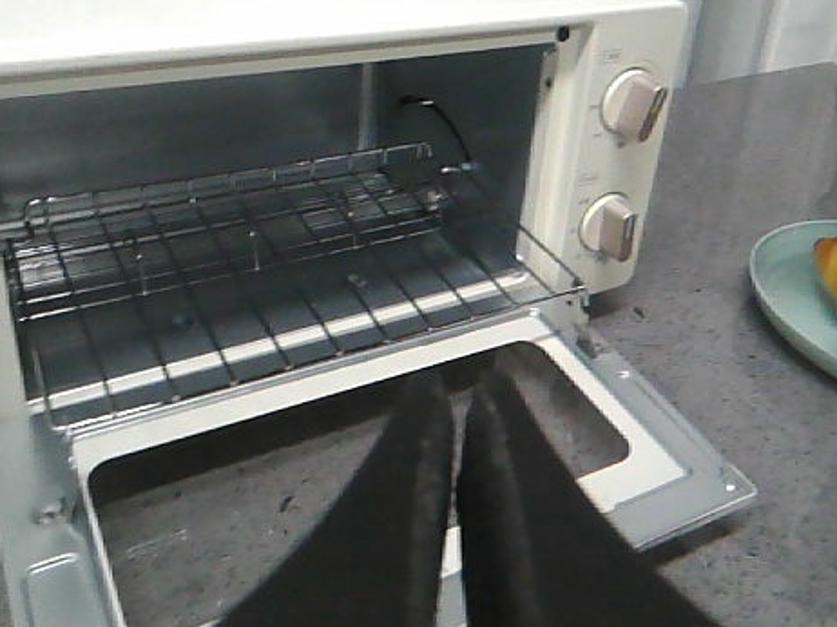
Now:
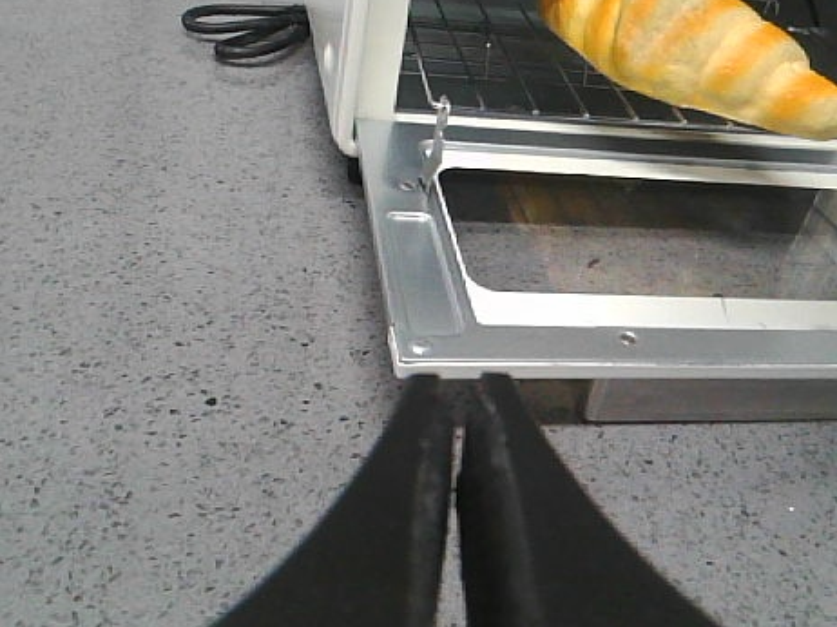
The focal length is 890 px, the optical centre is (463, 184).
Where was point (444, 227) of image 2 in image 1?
[96, 561]
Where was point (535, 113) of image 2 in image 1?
[197, 348]
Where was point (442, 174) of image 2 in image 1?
[93, 475]
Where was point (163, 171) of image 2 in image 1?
out of view
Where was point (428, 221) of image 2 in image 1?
[76, 563]
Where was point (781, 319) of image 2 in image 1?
hidden
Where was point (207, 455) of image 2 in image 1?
out of view
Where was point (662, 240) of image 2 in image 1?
[357, 439]
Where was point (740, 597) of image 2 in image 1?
out of view
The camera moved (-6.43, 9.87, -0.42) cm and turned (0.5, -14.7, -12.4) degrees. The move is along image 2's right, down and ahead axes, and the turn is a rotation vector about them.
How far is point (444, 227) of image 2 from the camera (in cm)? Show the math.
Match in image 1: (96, 561)
Lens distortion: small
With the camera's turn undone = (96, 561) rotated by (-0.5, 14.7, 12.4) degrees = (274, 483)
Parallax in y = 483 − 227 = 256 px
Pixels from centre = 483 − 184 = 299 px
Depth = (focal length × move down − pixels from centre × move ahead) / parallax = (890 × 9.87 − 299 × (-0.42)) / 256 = (8784.3 − (-125.58)) / 256 = 8909.88 / 256 = 34.8 cm
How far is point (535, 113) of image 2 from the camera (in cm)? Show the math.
Match in image 1: (197, 348)
Lens distortion: small
With the camera's turn undone = (197, 348) rotated by (-0.5, 14.7, 12.4) degrees = (403, 314)
Parallax in y = 314 − 113 = 201 px
Pixels from centre = 314 − 184 = 130 px
Depth = (focal length × move down − pixels from centre × move ahead) / parallax = (890 × 9.87 − 130 × (-0.42)) / 201 = (8784.3 − (-54.6)) / 201 = 8838.9 / 201 = 44.0 cm
